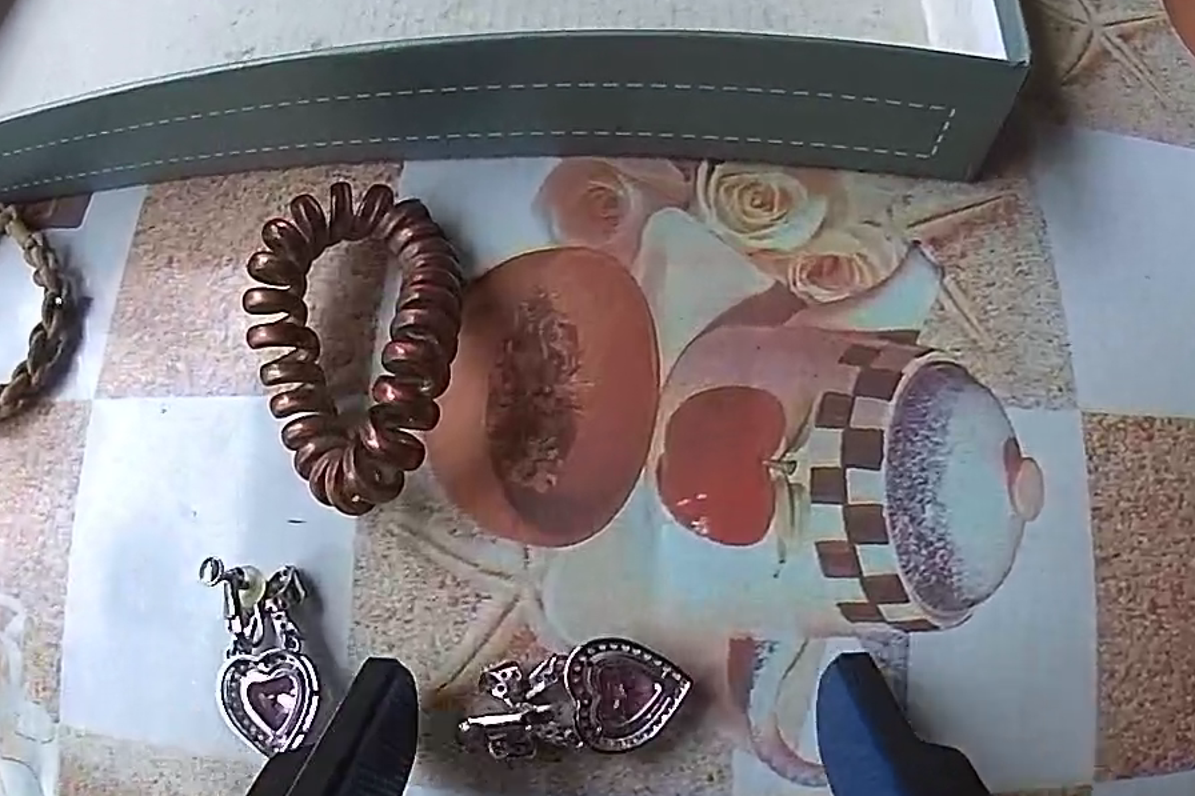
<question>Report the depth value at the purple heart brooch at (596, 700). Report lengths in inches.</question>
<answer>In this image, the depth of the purple heart brooch at (596, 700) is roughly 4.8 in.</answer>
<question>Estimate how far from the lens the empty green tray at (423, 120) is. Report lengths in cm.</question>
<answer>The range from the camera to the empty green tray at (423, 120) is 13.7 cm.</answer>
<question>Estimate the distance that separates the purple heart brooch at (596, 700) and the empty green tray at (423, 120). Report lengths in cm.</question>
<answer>The estimated distance from the empty green tray at (423, 120) to the purple heart brooch at (596, 700) is 10.5 cm.</answer>
